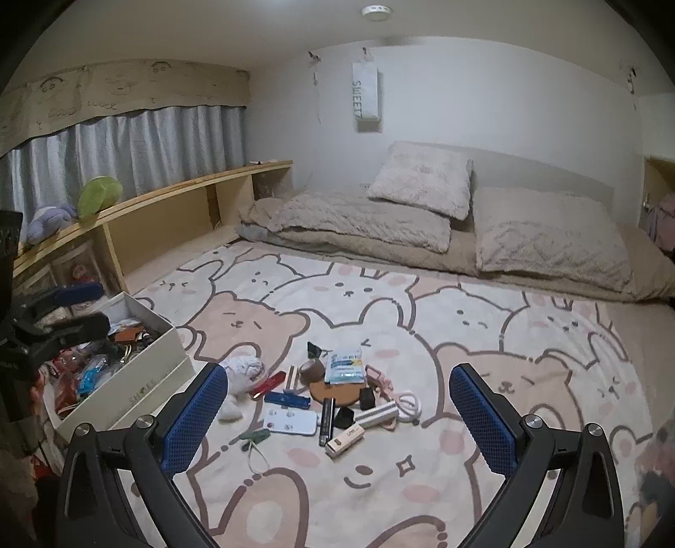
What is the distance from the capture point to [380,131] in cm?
111.2

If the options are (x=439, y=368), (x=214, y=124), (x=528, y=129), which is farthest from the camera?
(x=214, y=124)

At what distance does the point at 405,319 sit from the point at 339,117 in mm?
1067

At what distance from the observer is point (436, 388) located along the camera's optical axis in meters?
0.404

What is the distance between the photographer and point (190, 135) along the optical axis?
102.4cm

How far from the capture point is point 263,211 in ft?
3.512

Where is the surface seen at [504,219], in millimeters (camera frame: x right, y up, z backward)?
(584, 202, -776)

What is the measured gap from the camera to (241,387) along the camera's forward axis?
1.286ft

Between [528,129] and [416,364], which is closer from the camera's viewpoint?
[416,364]

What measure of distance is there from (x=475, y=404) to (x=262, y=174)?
156.2 cm

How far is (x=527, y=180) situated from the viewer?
0.901 meters

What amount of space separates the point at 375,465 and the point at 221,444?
0.233 meters

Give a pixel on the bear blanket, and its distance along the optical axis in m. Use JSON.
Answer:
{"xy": [422, 485], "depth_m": 0.245}

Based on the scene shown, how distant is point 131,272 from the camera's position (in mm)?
814

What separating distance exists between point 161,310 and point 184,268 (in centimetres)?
23.5

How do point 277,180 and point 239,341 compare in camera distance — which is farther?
point 277,180

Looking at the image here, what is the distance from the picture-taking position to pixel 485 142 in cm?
92.8

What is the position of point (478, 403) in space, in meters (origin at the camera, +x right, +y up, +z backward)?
(0.051, -0.046, -0.076)
